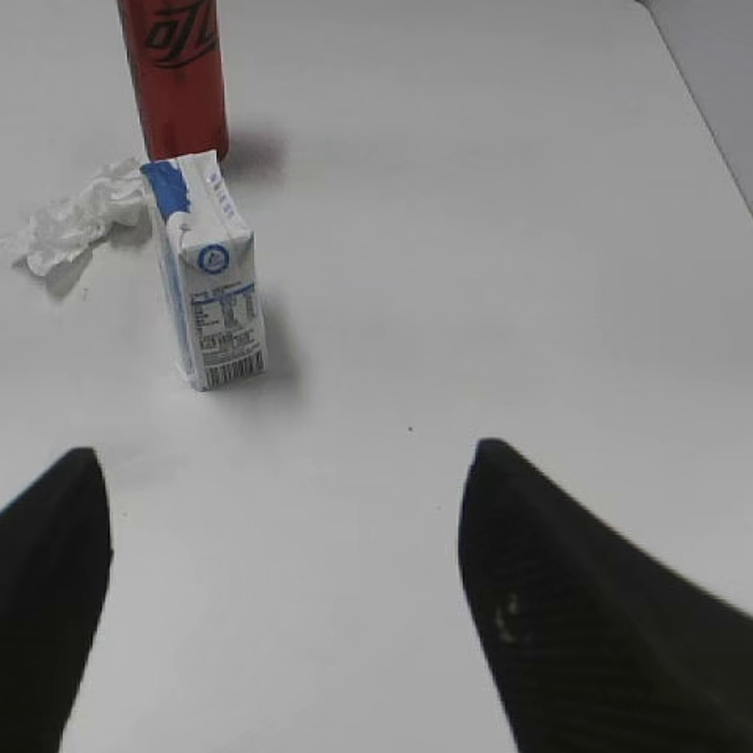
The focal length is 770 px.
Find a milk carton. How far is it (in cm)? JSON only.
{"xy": [207, 243], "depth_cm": 32.3}
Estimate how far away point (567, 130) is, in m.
0.527
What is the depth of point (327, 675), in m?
0.311
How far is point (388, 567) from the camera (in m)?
0.338
